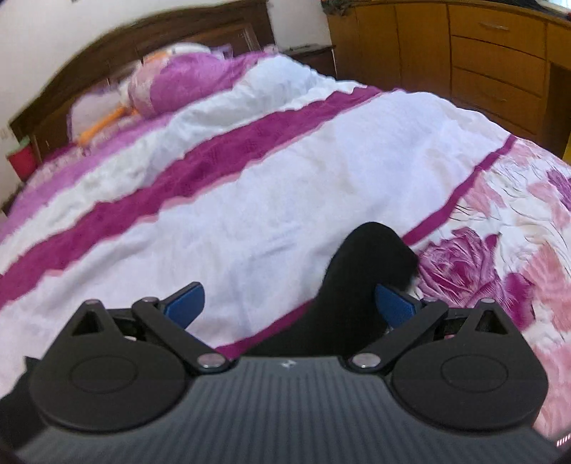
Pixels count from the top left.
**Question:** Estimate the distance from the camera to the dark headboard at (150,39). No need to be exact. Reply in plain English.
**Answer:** I'd estimate 1298 millimeters.

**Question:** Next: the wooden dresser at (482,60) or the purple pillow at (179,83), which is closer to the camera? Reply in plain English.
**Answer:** The purple pillow, by the look of it.

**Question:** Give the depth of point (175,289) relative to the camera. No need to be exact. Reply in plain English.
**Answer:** It's about 190 millimeters away.

